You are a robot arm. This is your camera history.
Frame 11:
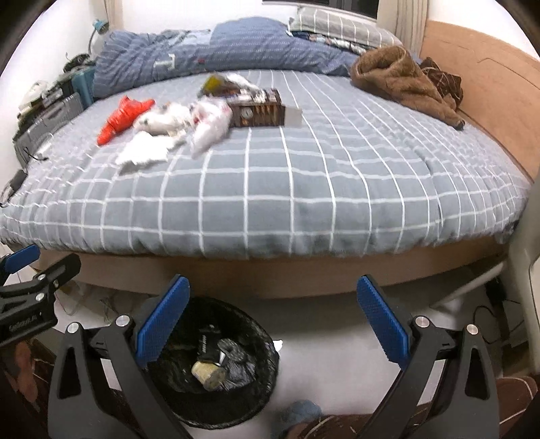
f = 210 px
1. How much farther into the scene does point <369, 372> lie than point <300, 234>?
~24.8 cm
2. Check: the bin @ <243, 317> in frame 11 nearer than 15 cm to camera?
no
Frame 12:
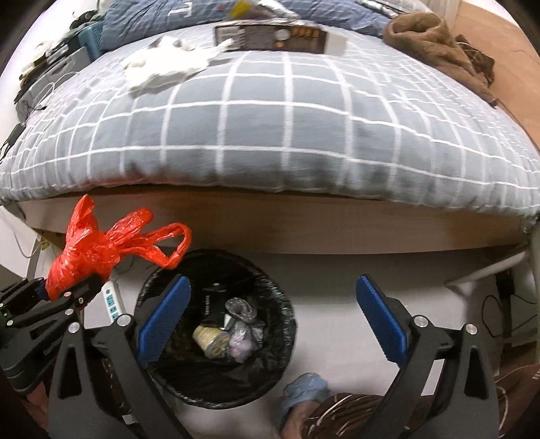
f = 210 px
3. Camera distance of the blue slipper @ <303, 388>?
~38.8 cm
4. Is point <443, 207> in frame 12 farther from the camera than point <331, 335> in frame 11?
no
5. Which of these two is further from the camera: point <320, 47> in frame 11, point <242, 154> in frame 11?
point <320, 47> in frame 11
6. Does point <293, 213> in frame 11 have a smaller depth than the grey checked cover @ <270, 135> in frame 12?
no
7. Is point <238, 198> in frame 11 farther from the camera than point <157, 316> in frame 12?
yes
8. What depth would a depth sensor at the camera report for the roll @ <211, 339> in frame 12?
~42.1 cm
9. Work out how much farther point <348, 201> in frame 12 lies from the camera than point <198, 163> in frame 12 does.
~5.6 cm
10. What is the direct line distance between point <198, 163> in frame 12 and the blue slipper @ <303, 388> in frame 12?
~53.7 cm
